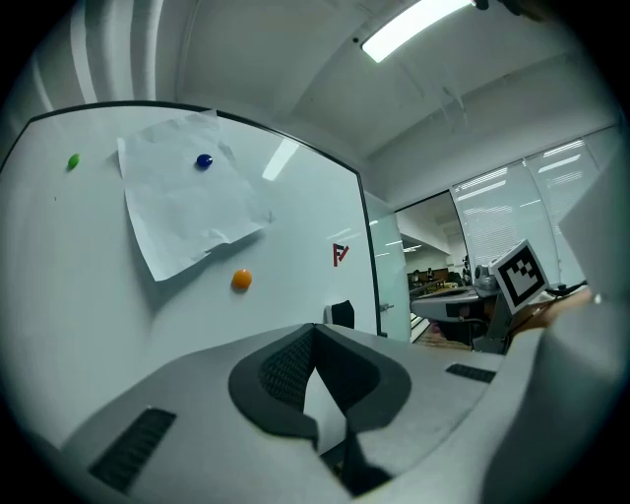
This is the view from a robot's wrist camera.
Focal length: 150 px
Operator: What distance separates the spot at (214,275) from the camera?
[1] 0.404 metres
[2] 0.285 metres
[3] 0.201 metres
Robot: 3
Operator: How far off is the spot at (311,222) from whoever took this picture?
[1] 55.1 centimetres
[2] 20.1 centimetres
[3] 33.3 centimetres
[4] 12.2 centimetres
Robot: 3
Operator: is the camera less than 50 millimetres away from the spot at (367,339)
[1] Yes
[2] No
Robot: 2
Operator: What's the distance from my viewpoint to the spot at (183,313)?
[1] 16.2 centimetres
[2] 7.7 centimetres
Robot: 1
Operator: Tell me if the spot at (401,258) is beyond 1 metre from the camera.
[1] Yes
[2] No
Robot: 1
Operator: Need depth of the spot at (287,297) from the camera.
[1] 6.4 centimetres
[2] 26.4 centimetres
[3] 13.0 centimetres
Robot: 2
